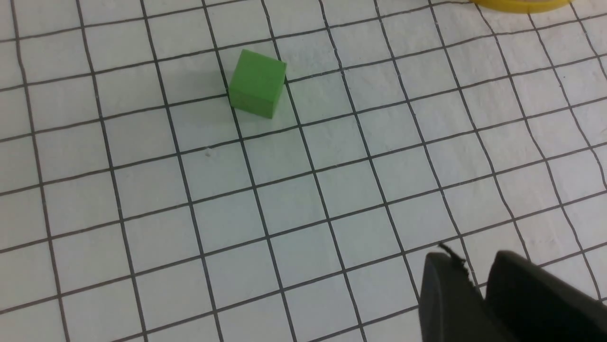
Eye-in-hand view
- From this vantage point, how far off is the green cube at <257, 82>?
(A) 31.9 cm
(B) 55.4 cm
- A
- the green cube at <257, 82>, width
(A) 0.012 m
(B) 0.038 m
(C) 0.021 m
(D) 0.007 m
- B
